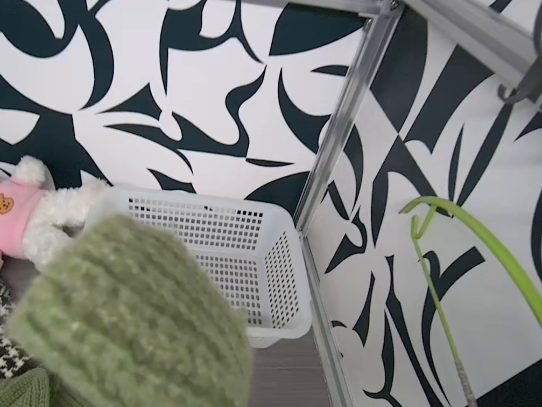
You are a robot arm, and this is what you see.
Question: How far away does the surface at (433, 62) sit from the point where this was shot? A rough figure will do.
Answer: 50cm

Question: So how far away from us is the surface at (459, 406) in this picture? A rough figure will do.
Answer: 41cm

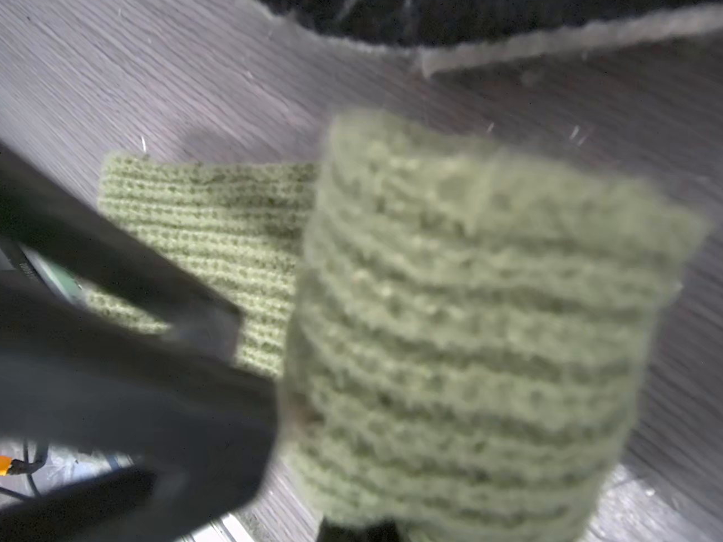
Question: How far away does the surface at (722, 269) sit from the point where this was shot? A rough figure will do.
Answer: 8cm

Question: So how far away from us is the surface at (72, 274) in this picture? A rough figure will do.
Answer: 7cm

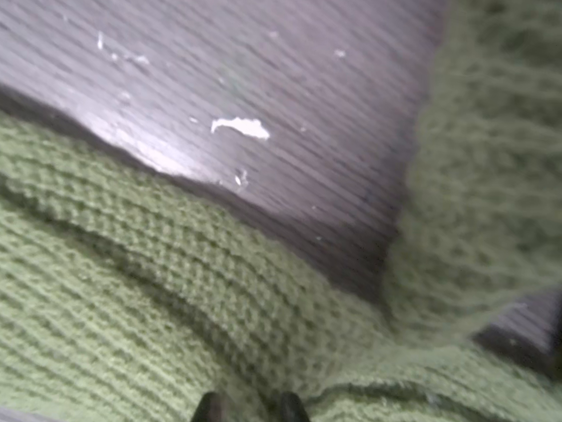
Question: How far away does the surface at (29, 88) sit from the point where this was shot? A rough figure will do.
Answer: 9cm

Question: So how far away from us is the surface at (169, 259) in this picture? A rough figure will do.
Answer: 10cm

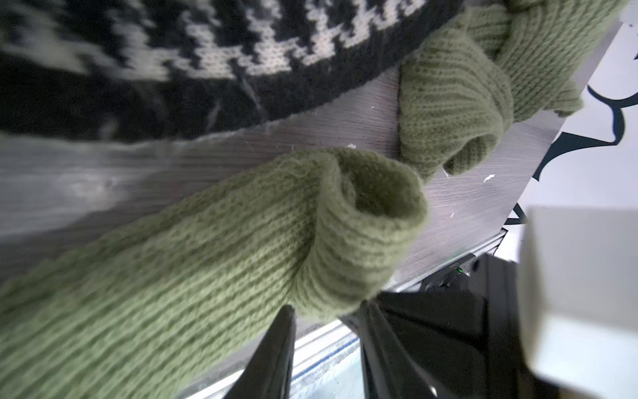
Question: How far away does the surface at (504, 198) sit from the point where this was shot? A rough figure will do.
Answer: 46cm

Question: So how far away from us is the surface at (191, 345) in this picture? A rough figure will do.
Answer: 10cm

